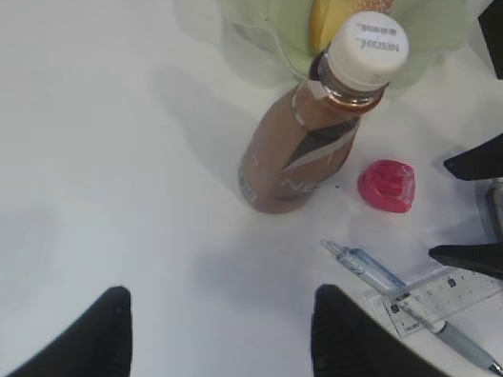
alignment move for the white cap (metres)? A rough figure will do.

0.06 m right and 0.06 m up

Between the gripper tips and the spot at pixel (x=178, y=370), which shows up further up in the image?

The gripper tips

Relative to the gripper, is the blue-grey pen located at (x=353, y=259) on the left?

Nope

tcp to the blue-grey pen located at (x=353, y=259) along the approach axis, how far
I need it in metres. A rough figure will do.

Approximately 0.20 m

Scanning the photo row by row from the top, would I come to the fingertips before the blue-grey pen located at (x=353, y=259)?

Nope

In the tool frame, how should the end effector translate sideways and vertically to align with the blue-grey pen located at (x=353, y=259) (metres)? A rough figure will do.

0.10 m right and 0.09 m down

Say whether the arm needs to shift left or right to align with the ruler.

Right

